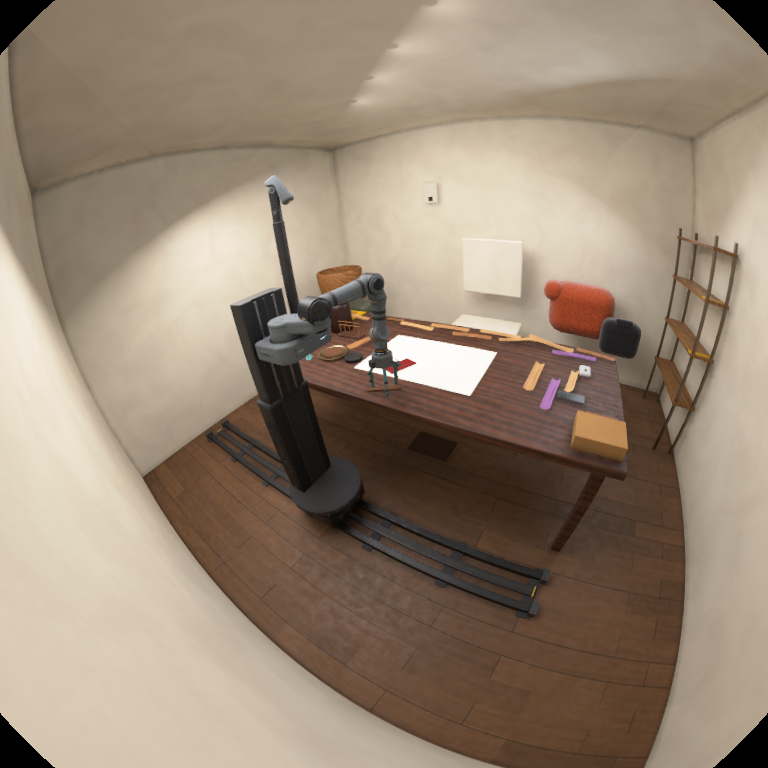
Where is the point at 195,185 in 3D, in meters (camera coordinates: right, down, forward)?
(-1.659, -1.747, 1.920)

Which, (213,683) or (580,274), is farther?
(580,274)

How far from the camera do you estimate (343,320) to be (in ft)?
7.441

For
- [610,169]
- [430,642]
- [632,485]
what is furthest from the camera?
[610,169]

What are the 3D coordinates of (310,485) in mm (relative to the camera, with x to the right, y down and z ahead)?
(-430, 594, 1682)

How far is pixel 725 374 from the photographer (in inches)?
41.58

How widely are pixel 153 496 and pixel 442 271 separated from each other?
3.615 metres

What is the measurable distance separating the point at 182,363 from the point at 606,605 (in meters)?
3.518

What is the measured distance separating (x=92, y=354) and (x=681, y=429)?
4595 mm

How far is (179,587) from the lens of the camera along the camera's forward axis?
24.45 inches

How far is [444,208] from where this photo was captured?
2.791 m

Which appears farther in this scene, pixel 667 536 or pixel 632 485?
pixel 632 485

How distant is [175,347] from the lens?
2.236 meters

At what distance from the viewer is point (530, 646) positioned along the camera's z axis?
93.2 cm

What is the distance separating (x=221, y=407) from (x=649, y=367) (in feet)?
14.508

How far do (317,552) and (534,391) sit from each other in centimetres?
148.6

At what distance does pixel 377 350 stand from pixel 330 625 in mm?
1392

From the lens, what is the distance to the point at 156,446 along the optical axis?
2210 mm

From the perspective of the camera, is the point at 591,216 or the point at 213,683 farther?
the point at 591,216

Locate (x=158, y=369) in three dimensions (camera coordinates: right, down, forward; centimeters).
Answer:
(-194.8, -12.5, 213.3)

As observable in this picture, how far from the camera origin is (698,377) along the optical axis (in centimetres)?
145.0

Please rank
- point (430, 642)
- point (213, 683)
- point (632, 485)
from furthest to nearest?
point (632, 485)
point (430, 642)
point (213, 683)

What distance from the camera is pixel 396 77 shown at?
4.078 ft
